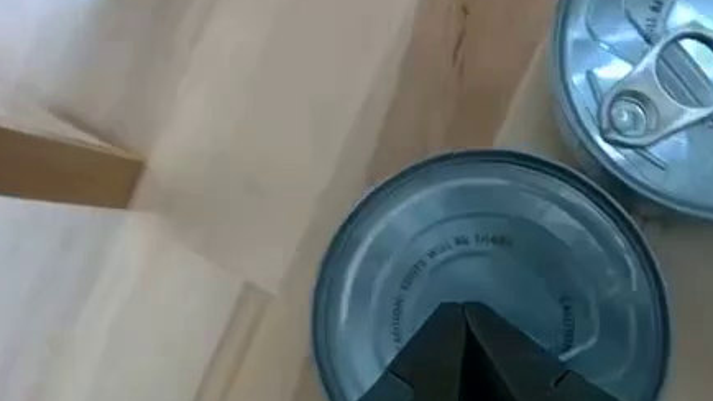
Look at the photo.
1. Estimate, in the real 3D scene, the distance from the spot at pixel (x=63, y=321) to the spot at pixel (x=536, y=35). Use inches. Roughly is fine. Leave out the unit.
8
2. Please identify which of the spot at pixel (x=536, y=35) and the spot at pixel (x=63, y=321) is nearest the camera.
spot at pixel (x=536, y=35)
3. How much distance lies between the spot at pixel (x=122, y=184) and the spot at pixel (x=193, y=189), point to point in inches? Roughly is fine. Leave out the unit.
1
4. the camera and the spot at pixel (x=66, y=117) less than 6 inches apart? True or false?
false
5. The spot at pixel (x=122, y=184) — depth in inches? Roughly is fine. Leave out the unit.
8
